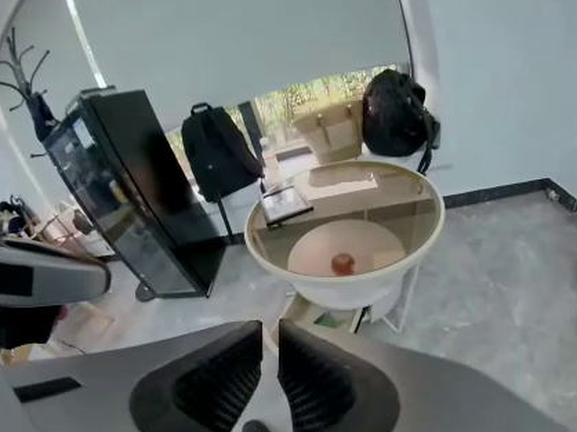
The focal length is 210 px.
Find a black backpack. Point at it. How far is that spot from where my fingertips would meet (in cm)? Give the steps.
Where the fingertips would meet: pixel (255, 313), depth ~ 10.7 cm
Black backpack: pixel (222, 160), depth ~ 112.1 cm
Ahead = object depth - fingertip depth = 112.1 - 10.7 = 101.4 cm
Right of the fingertips ~ -24.5 cm
Down from the fingertips ~ -35.3 cm
Straight-line distance = sqrt(ahead**2 + right**2 + down**2) = sqrt(101.4**2 + (-24.5)**2 + (-35.3)**2) = 110.1 cm
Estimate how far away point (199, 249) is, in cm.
118.7
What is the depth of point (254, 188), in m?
1.184
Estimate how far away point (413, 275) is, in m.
0.465
